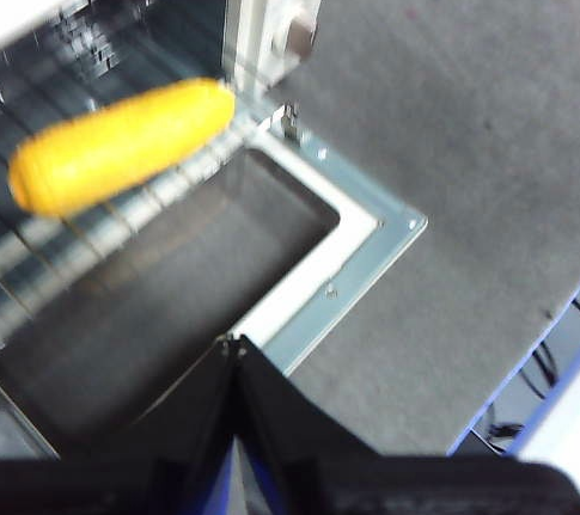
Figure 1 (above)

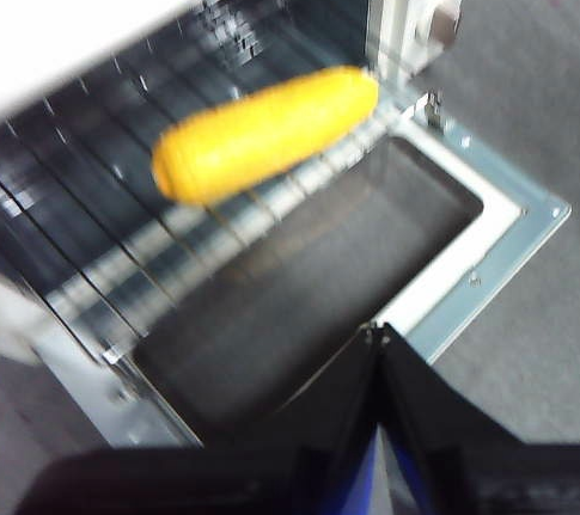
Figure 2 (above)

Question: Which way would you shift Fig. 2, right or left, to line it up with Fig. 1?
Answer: left

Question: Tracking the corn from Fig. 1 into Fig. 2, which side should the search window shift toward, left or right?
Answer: right

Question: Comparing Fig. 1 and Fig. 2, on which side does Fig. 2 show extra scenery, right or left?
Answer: left

